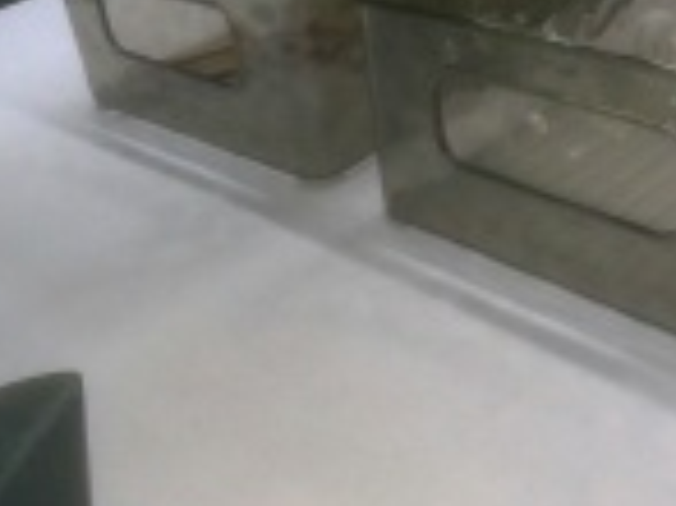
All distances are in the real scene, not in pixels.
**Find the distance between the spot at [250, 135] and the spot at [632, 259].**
Around 0.16m

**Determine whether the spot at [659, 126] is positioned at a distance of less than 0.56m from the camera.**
Yes

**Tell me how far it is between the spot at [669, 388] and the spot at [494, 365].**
Around 0.05m

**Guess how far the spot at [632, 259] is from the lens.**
Around 0.27m

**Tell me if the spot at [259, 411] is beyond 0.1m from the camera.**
Yes

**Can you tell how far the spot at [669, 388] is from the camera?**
Around 0.26m

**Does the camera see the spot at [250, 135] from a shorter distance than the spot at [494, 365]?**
No

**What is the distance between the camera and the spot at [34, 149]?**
Around 0.43m

